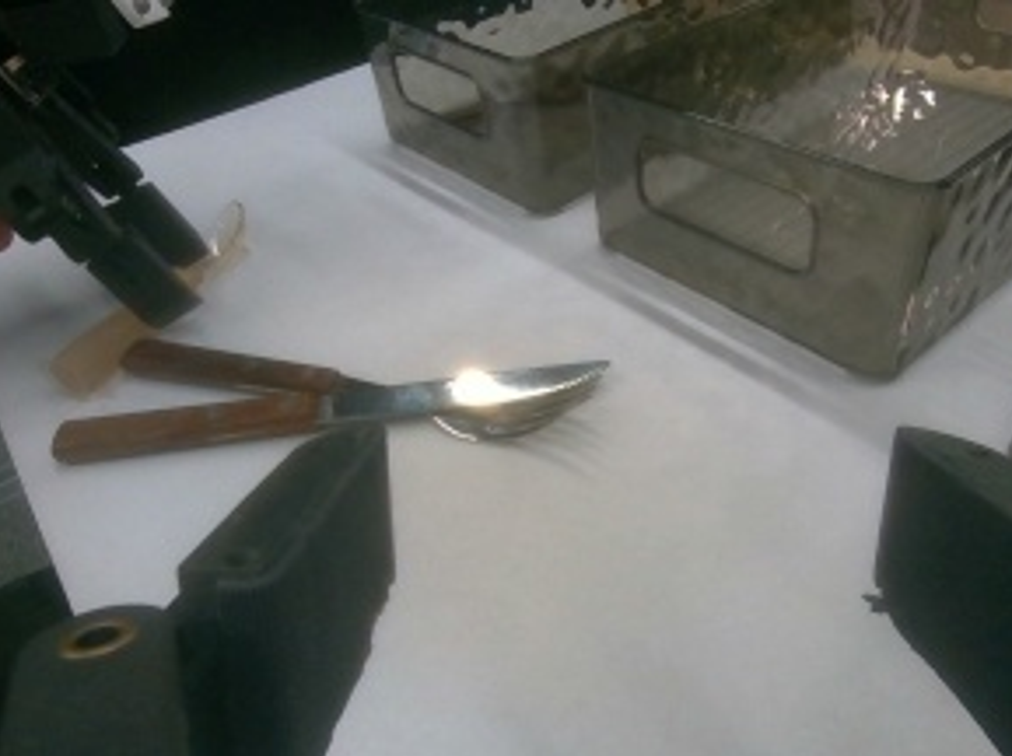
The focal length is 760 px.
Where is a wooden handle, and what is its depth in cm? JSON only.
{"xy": [120, 435], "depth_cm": 27.5}
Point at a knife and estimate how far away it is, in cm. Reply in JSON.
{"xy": [313, 400], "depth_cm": 27.7}
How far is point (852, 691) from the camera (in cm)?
19.0
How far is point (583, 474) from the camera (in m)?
0.251
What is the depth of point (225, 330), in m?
0.331
